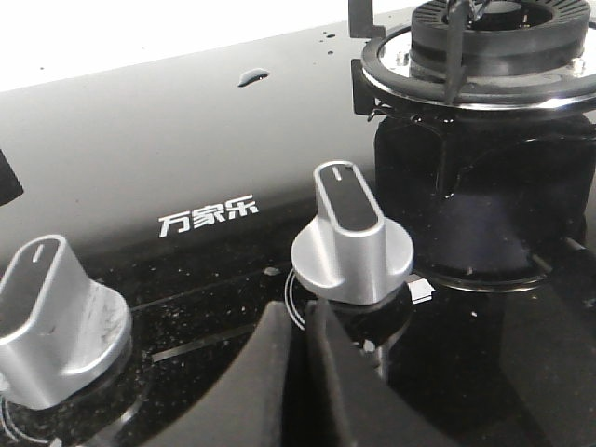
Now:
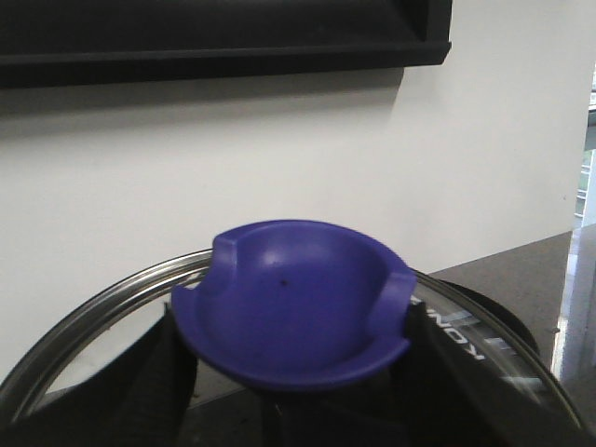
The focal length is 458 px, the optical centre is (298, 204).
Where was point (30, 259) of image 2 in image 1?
out of view
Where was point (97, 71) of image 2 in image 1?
out of view
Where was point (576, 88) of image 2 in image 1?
out of view
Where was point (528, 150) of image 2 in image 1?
out of view
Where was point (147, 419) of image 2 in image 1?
on the gripper
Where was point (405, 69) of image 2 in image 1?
out of view
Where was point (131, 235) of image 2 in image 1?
out of view
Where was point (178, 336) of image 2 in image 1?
on the gripper
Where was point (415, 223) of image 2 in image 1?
out of view
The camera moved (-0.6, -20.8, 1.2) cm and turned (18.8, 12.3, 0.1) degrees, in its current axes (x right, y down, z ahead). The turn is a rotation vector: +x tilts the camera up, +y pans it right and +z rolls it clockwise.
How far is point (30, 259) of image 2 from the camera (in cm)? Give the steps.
In image 1: out of view, so can't triangulate
Depth by eye: about 42.9 cm
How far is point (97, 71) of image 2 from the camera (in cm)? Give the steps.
In image 1: out of view, so can't triangulate
Depth by eye: about 35.2 cm
